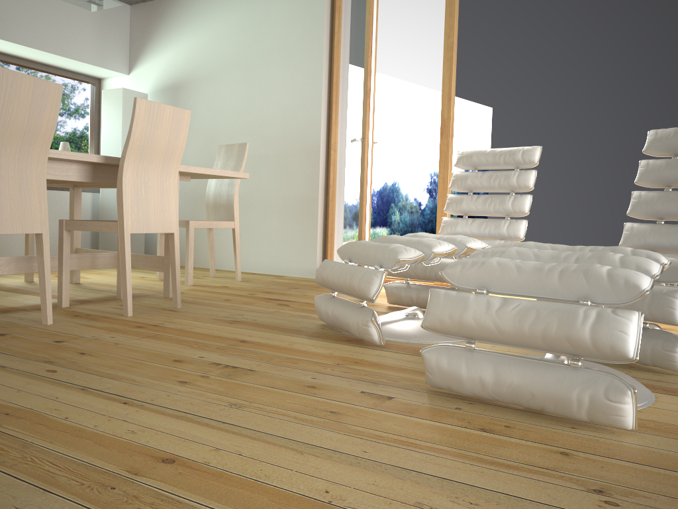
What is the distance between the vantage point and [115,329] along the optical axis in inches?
96.5

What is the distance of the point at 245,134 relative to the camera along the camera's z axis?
4969 mm

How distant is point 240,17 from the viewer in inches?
196

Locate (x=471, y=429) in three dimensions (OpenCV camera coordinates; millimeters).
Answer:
(318, 464, 1414)

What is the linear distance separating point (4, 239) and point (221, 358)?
3.51 metres

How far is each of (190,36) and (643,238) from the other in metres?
4.18

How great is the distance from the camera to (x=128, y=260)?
2.75 meters

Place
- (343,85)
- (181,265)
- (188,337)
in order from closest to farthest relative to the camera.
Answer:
(188,337), (343,85), (181,265)

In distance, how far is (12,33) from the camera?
15.3 ft

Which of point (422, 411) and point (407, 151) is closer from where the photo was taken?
point (422, 411)

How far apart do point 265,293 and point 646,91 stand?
2674 millimetres

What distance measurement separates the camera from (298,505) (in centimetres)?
102

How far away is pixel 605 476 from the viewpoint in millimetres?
1176

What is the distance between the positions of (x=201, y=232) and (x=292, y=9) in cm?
204

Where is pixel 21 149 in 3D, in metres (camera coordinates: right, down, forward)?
(-1.28, -0.35, 2.37)

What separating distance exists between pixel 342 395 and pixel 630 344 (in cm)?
75

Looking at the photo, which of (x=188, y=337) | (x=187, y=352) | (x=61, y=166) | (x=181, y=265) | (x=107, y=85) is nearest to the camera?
(x=187, y=352)

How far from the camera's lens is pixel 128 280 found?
2751 mm

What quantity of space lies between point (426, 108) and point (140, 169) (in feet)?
81.6

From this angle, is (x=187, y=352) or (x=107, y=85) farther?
(x=107, y=85)

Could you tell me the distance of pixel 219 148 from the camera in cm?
452

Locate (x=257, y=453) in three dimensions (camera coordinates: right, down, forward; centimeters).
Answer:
(-17, 45, 123)

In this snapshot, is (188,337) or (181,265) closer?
(188,337)
